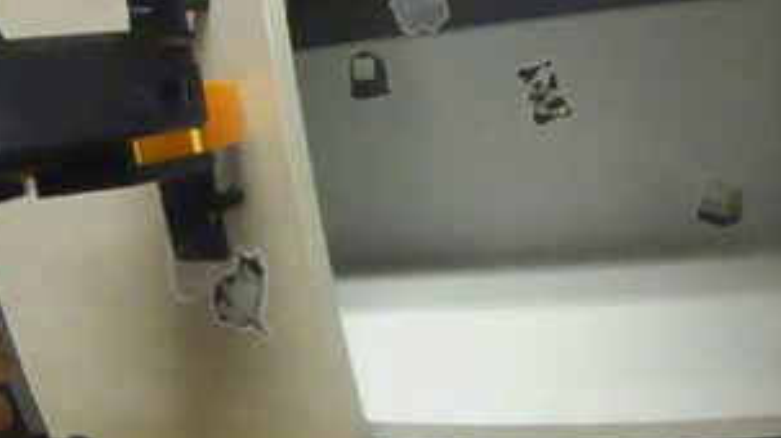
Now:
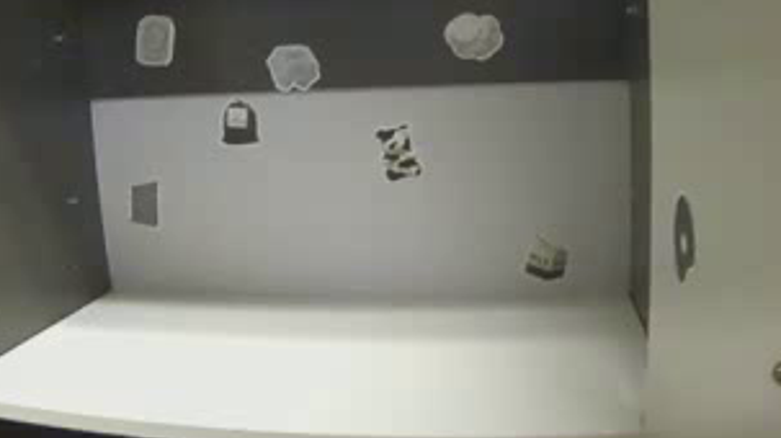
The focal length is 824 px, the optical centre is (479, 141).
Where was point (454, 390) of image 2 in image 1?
[620, 363]
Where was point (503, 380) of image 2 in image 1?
[676, 349]
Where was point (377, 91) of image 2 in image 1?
[514, 26]
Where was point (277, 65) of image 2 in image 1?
[401, 7]
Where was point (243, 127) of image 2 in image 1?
[371, 78]
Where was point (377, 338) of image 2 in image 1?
[532, 304]
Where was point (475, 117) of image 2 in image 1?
[626, 45]
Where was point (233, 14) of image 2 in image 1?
out of view
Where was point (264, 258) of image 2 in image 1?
[406, 222]
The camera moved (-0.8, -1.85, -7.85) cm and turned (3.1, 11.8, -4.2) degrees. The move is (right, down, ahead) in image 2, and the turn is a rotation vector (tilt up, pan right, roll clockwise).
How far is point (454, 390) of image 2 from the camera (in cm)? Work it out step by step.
Same point in image 1: (620, 363)
Lens distortion: too large to triangulate
Depth ~ 51.6 cm
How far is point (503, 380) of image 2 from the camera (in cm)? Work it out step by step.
Same point in image 1: (676, 349)
Lens distortion: too large to triangulate
Depth ~ 52.6 cm
